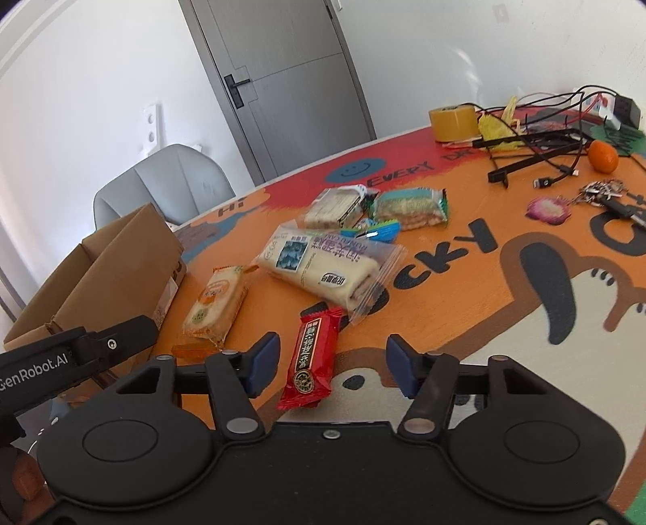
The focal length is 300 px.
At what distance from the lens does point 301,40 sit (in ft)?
4.815

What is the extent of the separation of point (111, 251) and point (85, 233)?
7.185 ft

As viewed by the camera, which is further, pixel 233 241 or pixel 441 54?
pixel 441 54

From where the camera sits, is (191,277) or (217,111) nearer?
(191,277)

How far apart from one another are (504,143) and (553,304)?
0.289 metres

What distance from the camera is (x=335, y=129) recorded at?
182.5 cm

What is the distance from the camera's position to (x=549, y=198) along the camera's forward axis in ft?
0.748

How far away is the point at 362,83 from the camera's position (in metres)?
1.639

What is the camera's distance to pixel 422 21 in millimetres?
790

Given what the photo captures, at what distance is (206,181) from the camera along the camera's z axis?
889 mm

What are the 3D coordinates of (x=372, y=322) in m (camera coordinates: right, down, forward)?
(0.027, 0.036, 0.194)

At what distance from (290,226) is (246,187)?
1746 millimetres

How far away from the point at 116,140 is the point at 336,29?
1.568m

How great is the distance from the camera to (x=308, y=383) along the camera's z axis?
0.435 ft

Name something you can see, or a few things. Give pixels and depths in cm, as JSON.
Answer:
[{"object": "small blue-green packet", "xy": [379, 232], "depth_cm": 22.2}, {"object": "red snack bar", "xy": [313, 359], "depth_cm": 14.6}, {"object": "long roll cake", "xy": [318, 263], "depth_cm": 21.8}]

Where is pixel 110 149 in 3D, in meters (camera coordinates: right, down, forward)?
(-1.443, -0.760, 1.466)

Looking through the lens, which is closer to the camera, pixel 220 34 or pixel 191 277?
pixel 191 277

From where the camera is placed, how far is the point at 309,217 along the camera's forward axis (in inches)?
11.53
